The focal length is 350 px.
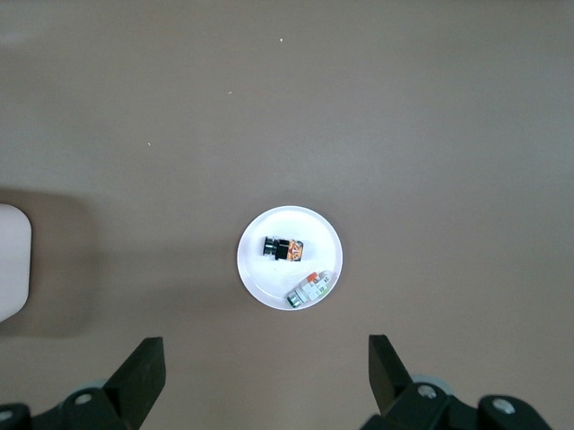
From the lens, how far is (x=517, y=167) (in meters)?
0.630

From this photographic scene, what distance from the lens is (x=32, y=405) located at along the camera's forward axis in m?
0.621

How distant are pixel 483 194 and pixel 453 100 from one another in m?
0.180

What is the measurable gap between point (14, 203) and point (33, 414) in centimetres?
38.0

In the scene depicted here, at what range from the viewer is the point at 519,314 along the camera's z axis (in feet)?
2.109

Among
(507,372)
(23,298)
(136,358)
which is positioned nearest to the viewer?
(136,358)

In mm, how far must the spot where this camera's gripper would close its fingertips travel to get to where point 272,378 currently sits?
527

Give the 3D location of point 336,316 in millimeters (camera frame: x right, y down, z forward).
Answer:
(87, 183, 632)

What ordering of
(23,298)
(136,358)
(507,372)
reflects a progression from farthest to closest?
(507,372), (23,298), (136,358)

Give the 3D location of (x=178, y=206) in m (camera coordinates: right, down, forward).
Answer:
(-0.195, -0.018, 0.614)

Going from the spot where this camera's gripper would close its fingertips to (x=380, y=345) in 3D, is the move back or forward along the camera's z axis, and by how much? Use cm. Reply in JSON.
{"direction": "back", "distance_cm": 2.8}

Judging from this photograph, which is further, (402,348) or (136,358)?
(402,348)

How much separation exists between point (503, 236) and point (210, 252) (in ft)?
1.761

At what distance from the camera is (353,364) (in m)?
0.637

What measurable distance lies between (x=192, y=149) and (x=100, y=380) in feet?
1.474

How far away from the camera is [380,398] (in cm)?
13.0

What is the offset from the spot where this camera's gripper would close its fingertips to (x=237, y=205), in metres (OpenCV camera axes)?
(-0.081, -0.079, 0.454)

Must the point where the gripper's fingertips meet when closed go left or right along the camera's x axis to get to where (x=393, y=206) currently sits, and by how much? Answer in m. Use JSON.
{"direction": "right", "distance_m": 0.199}

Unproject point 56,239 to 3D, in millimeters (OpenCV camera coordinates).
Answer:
(-411, 41, 609)

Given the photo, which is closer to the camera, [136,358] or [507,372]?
[136,358]

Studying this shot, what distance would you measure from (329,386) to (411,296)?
8.81 inches

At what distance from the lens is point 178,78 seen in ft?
1.978

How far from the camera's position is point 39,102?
597mm

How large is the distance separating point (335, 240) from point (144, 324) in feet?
1.230

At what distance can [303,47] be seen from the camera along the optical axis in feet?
1.992

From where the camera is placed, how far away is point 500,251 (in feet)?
2.086

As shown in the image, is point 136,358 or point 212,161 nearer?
point 136,358
